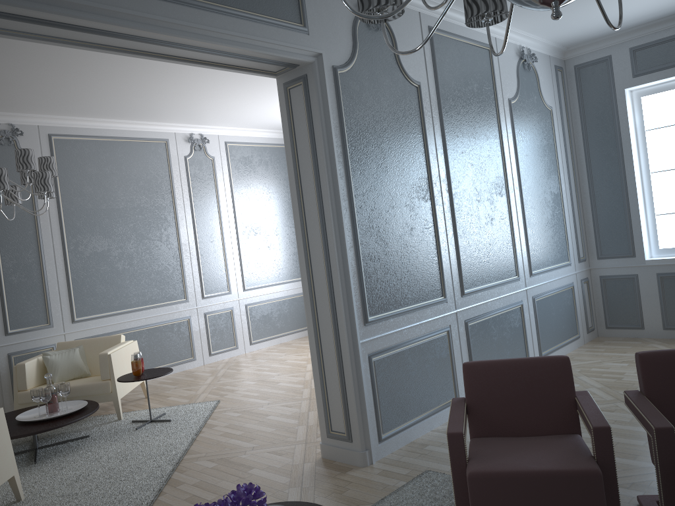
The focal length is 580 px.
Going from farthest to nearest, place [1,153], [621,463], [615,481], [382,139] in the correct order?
[1,153]
[382,139]
[621,463]
[615,481]

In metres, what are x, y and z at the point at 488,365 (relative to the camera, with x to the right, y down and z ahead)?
(0.65, 0.53, 2.52)

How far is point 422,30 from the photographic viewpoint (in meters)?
3.87

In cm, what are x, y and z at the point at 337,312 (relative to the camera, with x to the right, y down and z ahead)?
(0, 38, 317)

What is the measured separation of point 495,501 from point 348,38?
248cm

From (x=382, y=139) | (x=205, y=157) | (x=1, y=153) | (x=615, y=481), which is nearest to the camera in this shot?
(x=615, y=481)

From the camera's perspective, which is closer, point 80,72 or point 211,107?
point 80,72

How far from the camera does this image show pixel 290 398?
4.72 m

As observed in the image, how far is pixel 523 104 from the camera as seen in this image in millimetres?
4868

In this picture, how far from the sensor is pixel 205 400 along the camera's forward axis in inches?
197

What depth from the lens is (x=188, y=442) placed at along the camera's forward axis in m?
3.89

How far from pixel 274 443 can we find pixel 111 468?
998mm

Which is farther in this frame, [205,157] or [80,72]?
[205,157]

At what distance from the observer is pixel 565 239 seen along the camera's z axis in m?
5.25

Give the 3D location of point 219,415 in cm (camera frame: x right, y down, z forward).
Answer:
(-91, 133, 449)

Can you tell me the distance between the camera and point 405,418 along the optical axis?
11.2 feet

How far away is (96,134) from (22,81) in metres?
1.46

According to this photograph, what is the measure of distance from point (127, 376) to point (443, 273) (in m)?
2.54

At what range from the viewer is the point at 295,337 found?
7.66 m

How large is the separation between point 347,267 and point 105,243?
3.68 meters

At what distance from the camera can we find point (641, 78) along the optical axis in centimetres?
514

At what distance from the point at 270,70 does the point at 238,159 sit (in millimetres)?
4159
